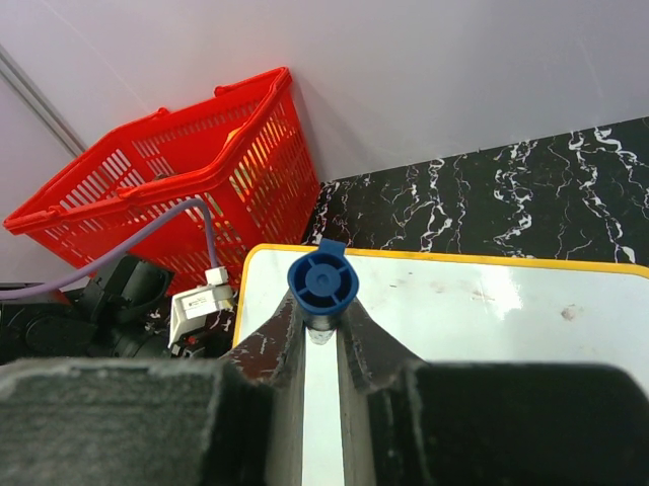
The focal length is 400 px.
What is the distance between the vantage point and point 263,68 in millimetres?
684

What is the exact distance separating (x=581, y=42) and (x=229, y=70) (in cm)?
55.2

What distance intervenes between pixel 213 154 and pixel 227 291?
1.580 feet

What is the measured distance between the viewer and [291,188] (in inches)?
26.14

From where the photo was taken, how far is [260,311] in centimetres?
35.2

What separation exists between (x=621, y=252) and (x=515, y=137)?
0.965 ft

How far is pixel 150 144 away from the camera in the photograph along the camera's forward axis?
2.713ft

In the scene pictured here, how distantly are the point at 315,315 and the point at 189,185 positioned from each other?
415 mm

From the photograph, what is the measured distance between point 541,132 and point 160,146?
28.50 inches

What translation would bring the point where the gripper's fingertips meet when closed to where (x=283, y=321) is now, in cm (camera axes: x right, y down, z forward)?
(-1.0, 0.1, -4.2)

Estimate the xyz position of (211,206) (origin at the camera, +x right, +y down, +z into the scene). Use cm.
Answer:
(-15.0, -5.3, 50.7)

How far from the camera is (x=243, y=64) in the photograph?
2.250ft

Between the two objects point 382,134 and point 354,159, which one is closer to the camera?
point 382,134

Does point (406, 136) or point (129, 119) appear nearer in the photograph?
point (406, 136)

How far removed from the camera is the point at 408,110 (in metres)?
0.68

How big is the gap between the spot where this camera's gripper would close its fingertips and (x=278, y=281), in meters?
0.20

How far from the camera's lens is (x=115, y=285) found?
0.40 m

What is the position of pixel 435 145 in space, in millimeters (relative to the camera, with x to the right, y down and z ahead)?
(193, -184, 715)

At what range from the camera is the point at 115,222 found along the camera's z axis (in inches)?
22.45

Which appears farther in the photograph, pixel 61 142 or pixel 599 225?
pixel 61 142

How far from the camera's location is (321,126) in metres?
0.74

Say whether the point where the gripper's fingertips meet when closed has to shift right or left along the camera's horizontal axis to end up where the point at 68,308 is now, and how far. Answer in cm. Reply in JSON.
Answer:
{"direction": "left", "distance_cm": 24.5}

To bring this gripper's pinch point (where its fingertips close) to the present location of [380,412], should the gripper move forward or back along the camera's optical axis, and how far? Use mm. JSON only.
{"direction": "back", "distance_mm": 103}

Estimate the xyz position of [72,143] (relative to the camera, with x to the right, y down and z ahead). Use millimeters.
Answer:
(-570, -232, 876)

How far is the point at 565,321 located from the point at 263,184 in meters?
0.42

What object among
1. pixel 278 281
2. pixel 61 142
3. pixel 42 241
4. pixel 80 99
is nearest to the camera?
pixel 278 281

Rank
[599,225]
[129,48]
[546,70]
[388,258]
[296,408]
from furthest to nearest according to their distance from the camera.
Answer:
[129,48]
[546,70]
[599,225]
[388,258]
[296,408]
